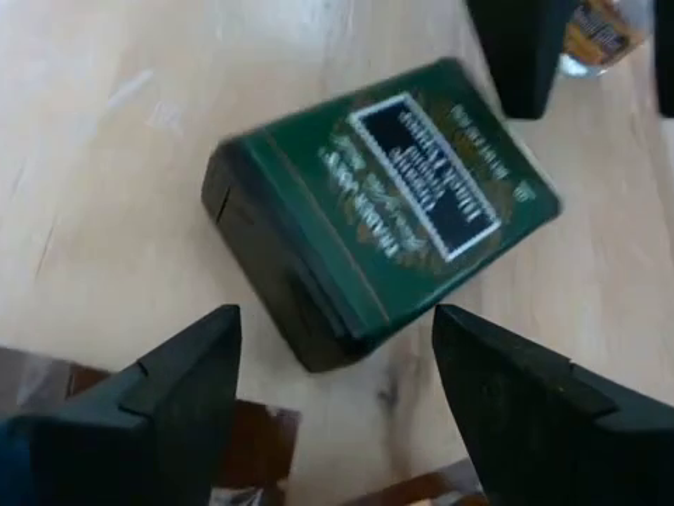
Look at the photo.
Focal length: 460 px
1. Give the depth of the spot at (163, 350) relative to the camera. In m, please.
0.078m, roughly.
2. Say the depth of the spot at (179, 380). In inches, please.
About 2.6in.
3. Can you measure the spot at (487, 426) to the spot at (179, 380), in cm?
Close to 5.6cm.
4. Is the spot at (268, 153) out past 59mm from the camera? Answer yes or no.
yes
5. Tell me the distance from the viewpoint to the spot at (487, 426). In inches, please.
It's roughly 3.4in from the lens.
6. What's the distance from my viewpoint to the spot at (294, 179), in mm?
Its depth is about 100mm.
